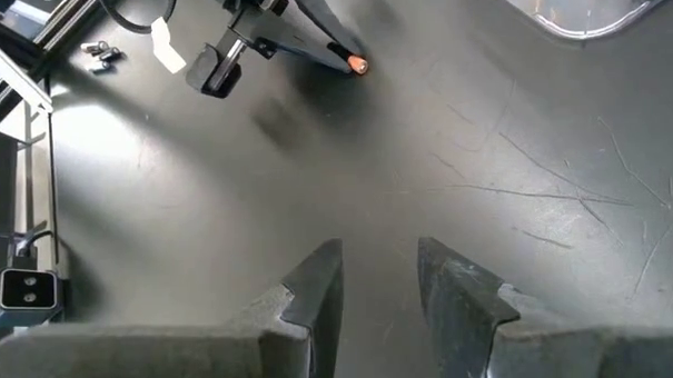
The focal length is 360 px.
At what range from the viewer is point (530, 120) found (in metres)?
0.212

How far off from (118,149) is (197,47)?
0.475 feet

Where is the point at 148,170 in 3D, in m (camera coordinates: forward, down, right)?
(0.366, -0.018, -0.190)

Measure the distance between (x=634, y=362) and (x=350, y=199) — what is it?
214mm

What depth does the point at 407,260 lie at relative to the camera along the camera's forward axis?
21.7 centimetres

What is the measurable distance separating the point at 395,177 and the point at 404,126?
38 mm

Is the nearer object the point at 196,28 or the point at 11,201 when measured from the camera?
the point at 196,28

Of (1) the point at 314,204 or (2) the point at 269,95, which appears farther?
(2) the point at 269,95

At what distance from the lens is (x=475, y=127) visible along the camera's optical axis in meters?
0.226

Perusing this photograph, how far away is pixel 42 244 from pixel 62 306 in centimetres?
9.9

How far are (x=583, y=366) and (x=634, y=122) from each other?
0.659ft

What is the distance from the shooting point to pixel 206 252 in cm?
29.2

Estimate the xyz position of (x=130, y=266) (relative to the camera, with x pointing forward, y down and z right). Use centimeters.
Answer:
(32.8, 7.1, -18.8)

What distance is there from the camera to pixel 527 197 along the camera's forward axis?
0.199 m

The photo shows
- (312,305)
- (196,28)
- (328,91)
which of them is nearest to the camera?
(312,305)

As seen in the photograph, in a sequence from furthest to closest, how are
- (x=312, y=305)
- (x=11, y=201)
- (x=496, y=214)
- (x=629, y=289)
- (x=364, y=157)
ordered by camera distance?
1. (x=11, y=201)
2. (x=364, y=157)
3. (x=496, y=214)
4. (x=629, y=289)
5. (x=312, y=305)

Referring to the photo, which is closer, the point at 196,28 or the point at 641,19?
the point at 641,19

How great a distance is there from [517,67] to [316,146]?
5.81 inches

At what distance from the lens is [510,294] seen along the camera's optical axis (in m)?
0.069

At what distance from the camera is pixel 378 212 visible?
236 mm

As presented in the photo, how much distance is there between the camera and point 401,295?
0.694 ft

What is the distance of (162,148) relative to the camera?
36.9cm

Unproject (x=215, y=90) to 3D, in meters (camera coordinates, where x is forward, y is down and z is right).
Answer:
(0.291, -0.079, -0.097)
